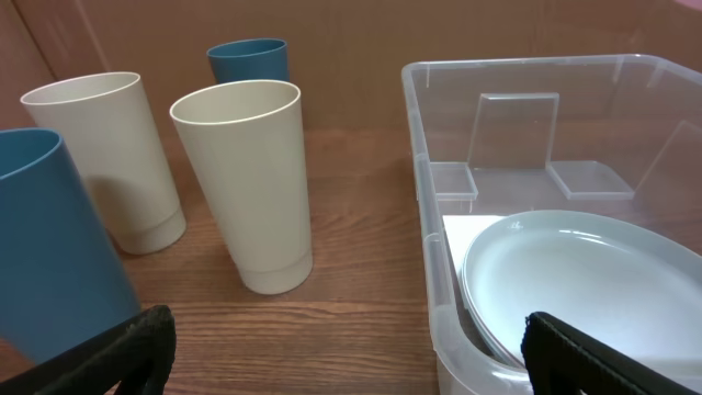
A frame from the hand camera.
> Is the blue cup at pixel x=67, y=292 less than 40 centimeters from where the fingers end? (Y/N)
Y
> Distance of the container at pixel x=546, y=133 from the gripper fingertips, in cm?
43.2 centimeters
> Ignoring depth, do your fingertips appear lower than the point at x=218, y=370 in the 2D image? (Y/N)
N
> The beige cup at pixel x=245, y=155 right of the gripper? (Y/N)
N
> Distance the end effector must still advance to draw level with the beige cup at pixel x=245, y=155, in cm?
14.6 centimeters
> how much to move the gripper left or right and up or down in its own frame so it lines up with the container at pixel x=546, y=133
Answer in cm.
right by 23.9 centimeters and down by 4.7 centimeters
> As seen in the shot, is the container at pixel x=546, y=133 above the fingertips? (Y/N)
Y
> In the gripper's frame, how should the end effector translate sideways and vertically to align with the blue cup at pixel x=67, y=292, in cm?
left by 17.7 centimeters and down by 7.7 centimeters
